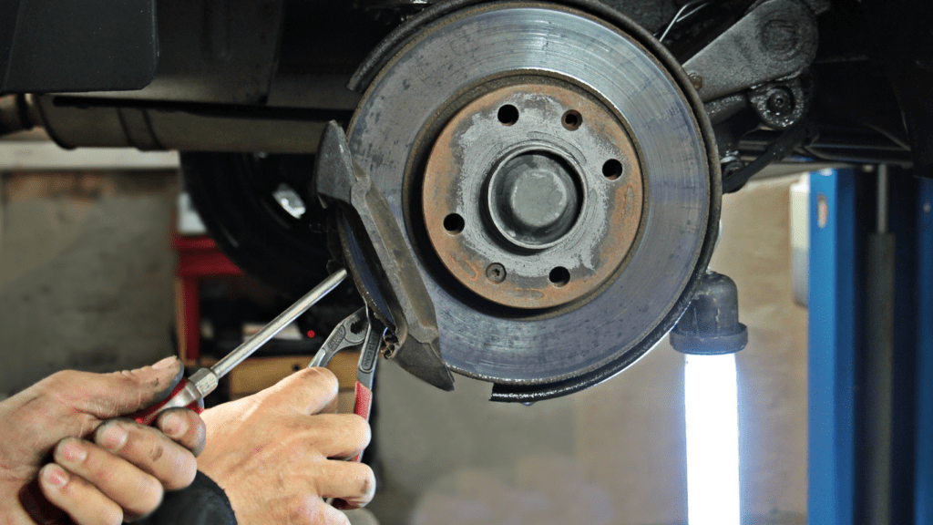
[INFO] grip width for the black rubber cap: 2 inches
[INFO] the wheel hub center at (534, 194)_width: 6 inches
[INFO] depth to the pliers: 24 inches
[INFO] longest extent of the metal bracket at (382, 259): 7 inches
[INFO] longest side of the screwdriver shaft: 4 inches
